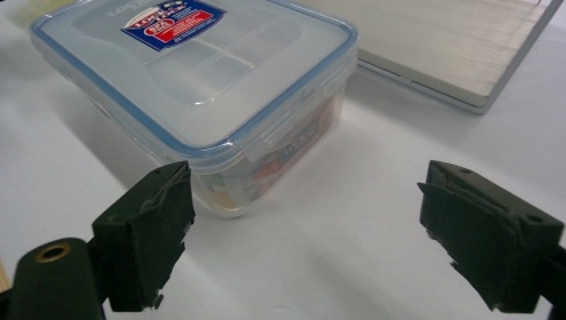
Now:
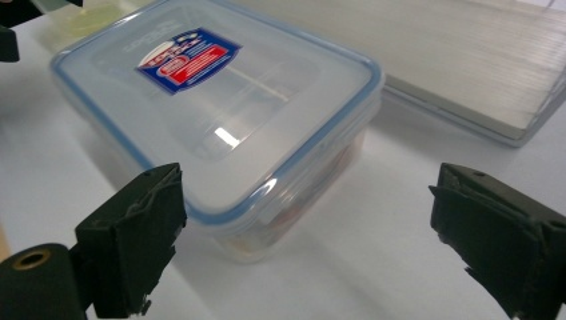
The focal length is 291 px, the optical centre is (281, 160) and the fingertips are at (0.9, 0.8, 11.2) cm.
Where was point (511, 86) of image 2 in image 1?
[475, 60]
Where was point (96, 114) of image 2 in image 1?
[81, 69]
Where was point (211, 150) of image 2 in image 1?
[197, 96]
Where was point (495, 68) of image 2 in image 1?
[461, 46]
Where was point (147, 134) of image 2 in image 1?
[134, 84]
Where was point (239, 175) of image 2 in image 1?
[224, 117]
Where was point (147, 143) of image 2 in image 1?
[134, 93]
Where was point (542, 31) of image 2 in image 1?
[502, 16]
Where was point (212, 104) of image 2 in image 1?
[198, 59]
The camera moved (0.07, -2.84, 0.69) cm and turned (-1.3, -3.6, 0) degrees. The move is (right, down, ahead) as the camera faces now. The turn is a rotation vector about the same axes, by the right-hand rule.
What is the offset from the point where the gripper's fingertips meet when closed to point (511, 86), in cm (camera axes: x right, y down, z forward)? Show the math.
Same point in image 1: (475, 60)
Lens distortion: small
Corrected for the turn = (475, 60) rotated by (1.3, 3.6, 0) degrees = (504, 48)
Disparity in y = 48 - 86 = -38 px
Pixels from centre = 48 - 160 = -112 px
Depth = (focal length * move down - pixels from centre * move ahead) / disparity = (291 * (-2.84) - (-112) * 0.69) / (-38) = (-826.44 - (-77.28)) / (-38) = -749.16 / (-38) = 19.7 cm
Right of the camera: about 15.8 cm
Down from the camera: about -5.1 cm
Offset = (right, down, depth) - fingertips = (15.8, -5.1, 19.7) - (0.9, 0.8, 11.2) = (14.9, -5.9, 8.5) cm
Between the fingers? no
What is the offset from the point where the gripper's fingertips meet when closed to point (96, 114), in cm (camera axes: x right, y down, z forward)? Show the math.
Same point in image 1: (81, 69)
Lens distortion: small
Corrected for the turn = (81, 69) rotated by (1.3, 3.6, 0) degrees = (106, 65)
Disparity in y = 65 - 114 = -49 px
Pixels from centre = 65 - 160 = -95 px
Depth = (focal length * move down - pixels from centre * move ahead) / disparity = (291 * (-2.84) - (-95) * 0.69) / (-49) = (-826.44 - (-65.55)) / (-49) = -760.89 / (-49) = 15.5 cm
Right of the camera: about -10.0 cm
Down from the camera: about -2.5 cm
Offset = (right, down, depth) - fingertips = (-10.0, -2.5, 15.5) - (0.9, 0.8, 11.2) = (-10.9, -3.3, 4.3) cm
Between the fingers? no
